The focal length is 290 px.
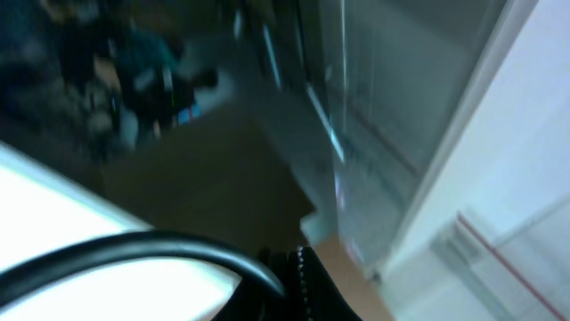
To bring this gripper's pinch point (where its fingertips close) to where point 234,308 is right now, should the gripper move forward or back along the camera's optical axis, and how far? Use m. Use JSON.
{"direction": "back", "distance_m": 0.036}

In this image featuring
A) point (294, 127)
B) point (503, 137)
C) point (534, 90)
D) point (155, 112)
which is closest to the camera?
point (534, 90)

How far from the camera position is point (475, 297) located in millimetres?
2787

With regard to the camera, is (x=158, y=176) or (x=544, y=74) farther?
(x=158, y=176)

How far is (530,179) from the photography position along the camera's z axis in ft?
6.187

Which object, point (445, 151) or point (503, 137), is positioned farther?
point (503, 137)

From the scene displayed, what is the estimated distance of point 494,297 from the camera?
2.628 m

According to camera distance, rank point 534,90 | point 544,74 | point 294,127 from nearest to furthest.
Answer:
1. point 544,74
2. point 534,90
3. point 294,127

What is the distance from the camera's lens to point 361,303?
904 mm

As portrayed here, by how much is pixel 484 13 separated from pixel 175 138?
1309 mm

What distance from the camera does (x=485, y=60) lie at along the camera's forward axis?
75.7 cm

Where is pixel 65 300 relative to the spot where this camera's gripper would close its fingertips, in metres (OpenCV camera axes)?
(-0.416, 0.230, 0.444)

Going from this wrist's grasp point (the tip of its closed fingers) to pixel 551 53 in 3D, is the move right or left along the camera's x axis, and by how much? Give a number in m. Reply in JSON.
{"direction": "right", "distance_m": 0.812}

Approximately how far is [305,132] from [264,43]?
1.175 m

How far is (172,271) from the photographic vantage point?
2.259 feet

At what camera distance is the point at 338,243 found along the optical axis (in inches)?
40.18

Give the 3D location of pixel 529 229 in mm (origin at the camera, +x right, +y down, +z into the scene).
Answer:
(1811, 514, 2136)

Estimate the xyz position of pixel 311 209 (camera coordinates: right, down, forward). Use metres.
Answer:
(0.095, 0.191, 1.127)

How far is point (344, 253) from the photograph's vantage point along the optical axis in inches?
39.29

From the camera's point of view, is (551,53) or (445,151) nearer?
(551,53)

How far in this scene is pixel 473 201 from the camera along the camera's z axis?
2.444 m

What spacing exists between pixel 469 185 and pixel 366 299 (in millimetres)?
1369

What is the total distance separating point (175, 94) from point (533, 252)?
10.498 feet

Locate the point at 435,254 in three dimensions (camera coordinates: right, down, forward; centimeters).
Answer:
(157.7, 99.8, 305.8)

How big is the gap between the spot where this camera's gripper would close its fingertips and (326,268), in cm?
94.9

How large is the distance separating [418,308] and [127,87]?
11.012ft

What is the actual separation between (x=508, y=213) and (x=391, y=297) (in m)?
1.415
